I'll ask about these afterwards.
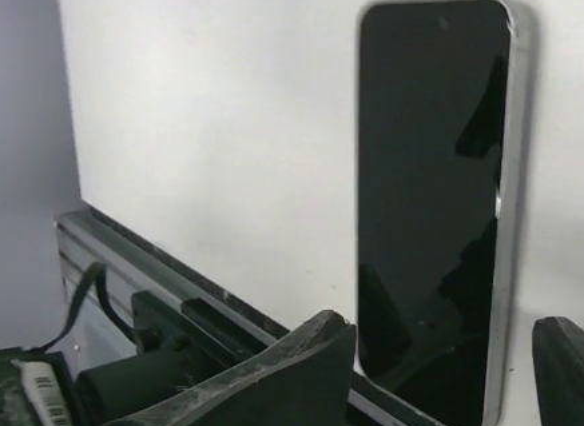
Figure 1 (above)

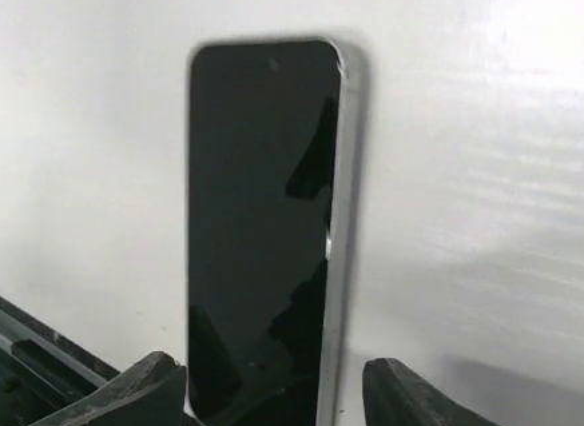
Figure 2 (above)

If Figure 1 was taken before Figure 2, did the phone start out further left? no
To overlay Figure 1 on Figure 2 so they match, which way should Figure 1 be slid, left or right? left
